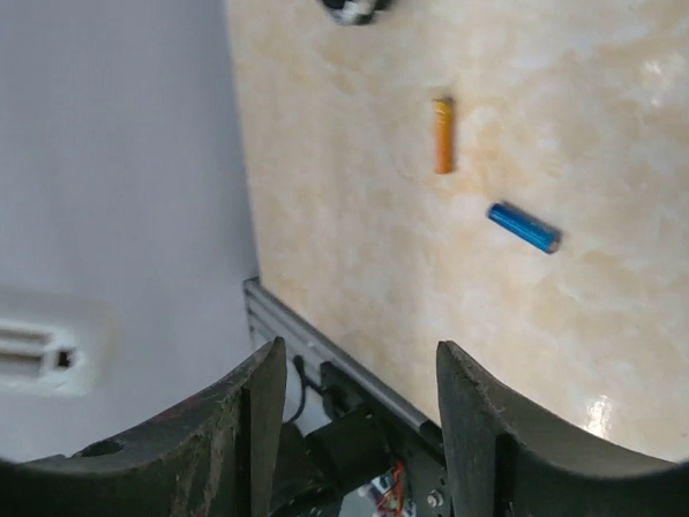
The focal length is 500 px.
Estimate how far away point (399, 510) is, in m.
0.464
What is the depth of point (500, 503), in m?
0.076
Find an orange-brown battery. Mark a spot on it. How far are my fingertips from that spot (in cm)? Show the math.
Where the fingertips would meet: pixel (360, 349), depth ≈ 14.9 cm
Orange-brown battery: pixel (443, 103), depth ≈ 28.7 cm
Ahead = object depth − fingertip depth = 28.7 − 14.9 = 13.8 cm
Right of the fingertips ≈ 4.4 cm
Down from the fingertips ≈ -12.2 cm
Total distance = √(ahead² + right² + down²) = √(13.8² + 4.4² + (-12.2)²) = 18.9 cm
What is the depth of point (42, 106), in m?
0.482
